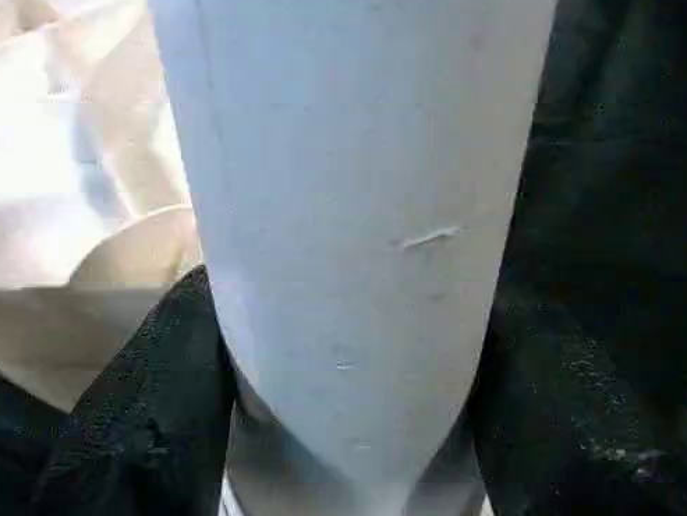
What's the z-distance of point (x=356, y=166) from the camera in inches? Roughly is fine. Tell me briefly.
The camera depth at point (x=356, y=166) is 2 in.
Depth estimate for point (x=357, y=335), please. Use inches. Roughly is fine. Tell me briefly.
The camera's distance to point (x=357, y=335) comes out to 3 in.
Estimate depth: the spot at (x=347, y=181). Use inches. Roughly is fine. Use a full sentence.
From where the picture was taken, the spot at (x=347, y=181) is about 2 in away.
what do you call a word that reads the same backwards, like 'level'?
It's called a palindrome.
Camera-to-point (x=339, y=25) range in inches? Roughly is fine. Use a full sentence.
From the viewpoint of this photo, point (x=339, y=25) is 2 in away.
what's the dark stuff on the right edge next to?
It's next to the big smooth pale grey-white object in the middle.
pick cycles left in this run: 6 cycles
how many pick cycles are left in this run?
6 cycles
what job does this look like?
can't tell from this close-up
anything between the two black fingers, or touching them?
a smooth pale object with scuffs, contact unclear
